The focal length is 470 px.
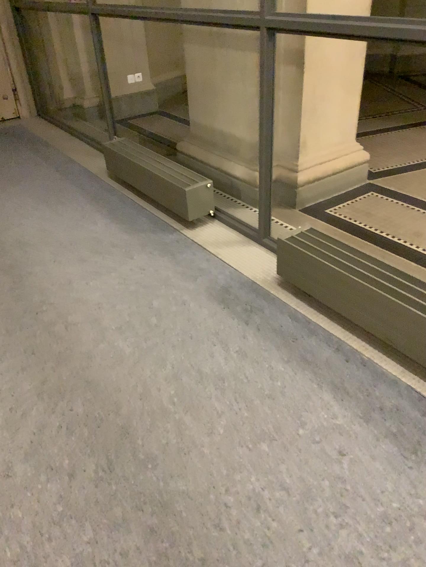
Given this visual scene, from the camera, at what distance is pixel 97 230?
3.03 m

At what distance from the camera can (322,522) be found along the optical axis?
4.45 ft

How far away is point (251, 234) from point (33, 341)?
1.39 metres

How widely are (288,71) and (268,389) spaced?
198cm

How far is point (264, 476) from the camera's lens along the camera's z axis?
1491 mm

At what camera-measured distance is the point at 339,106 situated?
309 cm

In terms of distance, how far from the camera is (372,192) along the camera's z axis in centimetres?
332

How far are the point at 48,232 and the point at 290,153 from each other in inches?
65.7

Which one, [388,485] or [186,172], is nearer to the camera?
[388,485]

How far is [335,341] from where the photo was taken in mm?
2008

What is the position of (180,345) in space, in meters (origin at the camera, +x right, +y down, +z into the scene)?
(-0.14, 0.30, 2.04)

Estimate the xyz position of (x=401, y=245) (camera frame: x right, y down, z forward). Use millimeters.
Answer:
(1050, -175, 2605)

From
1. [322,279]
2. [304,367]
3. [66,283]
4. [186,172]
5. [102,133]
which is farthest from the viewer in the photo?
[102,133]

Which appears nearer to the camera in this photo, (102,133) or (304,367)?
(304,367)

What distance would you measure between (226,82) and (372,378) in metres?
2.22

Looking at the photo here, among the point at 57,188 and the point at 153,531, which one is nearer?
the point at 153,531

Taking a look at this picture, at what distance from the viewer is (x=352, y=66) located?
301 centimetres

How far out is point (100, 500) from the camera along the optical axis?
1.45 metres

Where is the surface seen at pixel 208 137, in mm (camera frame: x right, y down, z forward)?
(-26, -1047, 3510)

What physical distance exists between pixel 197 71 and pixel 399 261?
1.98 m

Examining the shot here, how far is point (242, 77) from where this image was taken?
3.02 meters

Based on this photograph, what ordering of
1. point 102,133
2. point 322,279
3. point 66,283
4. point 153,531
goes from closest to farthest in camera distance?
point 153,531 → point 322,279 → point 66,283 → point 102,133

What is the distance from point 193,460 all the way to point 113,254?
4.92ft
